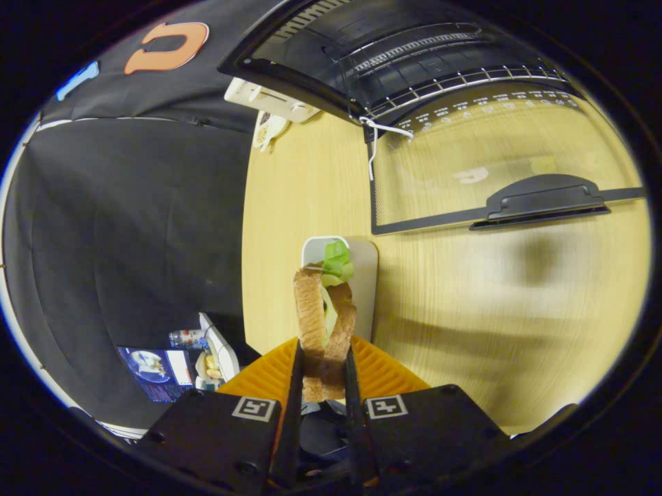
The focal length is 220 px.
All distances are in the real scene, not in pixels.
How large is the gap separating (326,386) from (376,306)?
123 mm

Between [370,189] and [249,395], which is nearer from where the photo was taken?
[249,395]

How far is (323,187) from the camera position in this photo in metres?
0.296

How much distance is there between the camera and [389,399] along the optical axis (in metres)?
0.063

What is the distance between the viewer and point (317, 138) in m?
0.323

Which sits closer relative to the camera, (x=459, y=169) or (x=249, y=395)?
(x=249, y=395)

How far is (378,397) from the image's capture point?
66 mm

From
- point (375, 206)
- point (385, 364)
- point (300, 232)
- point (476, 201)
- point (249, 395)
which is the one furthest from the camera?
point (300, 232)

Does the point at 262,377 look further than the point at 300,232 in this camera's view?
No

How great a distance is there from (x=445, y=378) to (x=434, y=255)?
13.3 centimetres

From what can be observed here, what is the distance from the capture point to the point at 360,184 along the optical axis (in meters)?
0.248

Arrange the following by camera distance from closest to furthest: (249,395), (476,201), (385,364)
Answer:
(249,395) < (385,364) < (476,201)

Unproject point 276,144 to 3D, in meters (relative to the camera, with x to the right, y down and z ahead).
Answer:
(-0.117, -0.264, 0.430)

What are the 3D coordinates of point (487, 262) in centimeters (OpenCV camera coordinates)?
(12.4, 1.3, 14.3)

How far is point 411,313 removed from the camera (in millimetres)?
188

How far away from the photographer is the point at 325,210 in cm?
28.9

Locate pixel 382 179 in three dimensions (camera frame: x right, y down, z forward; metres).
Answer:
(0.054, -0.083, 0.220)

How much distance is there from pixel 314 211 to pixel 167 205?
0.748 m

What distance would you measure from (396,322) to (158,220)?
0.913m

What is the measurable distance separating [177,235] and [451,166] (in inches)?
36.43

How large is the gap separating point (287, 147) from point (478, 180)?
360mm

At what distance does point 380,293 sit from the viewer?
216 millimetres

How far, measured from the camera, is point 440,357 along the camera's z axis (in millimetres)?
157
